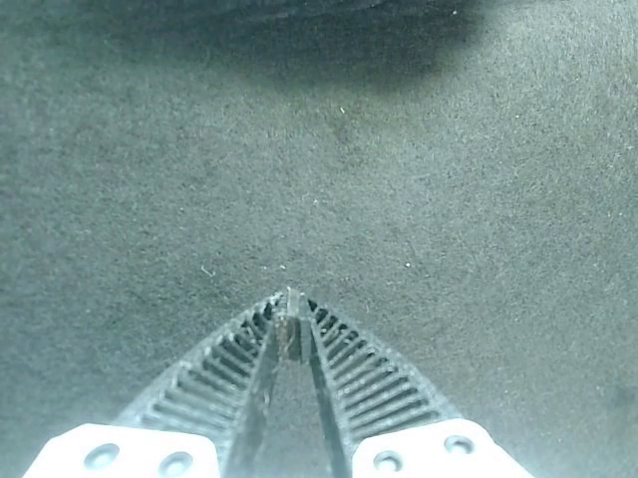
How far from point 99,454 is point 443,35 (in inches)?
7.60

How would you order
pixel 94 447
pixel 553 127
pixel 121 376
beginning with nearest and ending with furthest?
1. pixel 94 447
2. pixel 121 376
3. pixel 553 127

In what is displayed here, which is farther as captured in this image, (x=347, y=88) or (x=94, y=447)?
(x=347, y=88)

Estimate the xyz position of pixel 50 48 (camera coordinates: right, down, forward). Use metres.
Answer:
(-0.092, -0.064, 0.157)

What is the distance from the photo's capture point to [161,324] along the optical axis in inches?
5.77

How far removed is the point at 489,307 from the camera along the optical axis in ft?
0.567

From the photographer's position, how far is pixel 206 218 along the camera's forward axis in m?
0.156

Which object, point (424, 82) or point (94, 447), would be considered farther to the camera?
point (424, 82)

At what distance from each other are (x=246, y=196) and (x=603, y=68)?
0.585 ft

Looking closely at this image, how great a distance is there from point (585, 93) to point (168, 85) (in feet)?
0.591

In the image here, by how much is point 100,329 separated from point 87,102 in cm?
7.7

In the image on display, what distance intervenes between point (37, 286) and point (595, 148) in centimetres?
22.4

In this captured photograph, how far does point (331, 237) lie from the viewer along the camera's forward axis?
16.4cm

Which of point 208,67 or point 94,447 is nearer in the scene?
point 94,447

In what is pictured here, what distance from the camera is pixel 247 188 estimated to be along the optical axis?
0.532ft

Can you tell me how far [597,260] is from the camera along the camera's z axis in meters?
0.187

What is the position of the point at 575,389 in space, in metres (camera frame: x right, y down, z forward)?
(0.100, 0.060, 0.174)

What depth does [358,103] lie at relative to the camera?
0.179 meters

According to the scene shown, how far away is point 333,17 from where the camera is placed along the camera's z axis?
0.184 meters

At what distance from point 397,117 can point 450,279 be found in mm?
67

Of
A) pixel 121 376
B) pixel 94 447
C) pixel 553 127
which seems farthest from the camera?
pixel 553 127

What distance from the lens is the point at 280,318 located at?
0.116 metres

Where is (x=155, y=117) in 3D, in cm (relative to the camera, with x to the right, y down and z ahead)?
(-5.6, -4.1, 16.1)
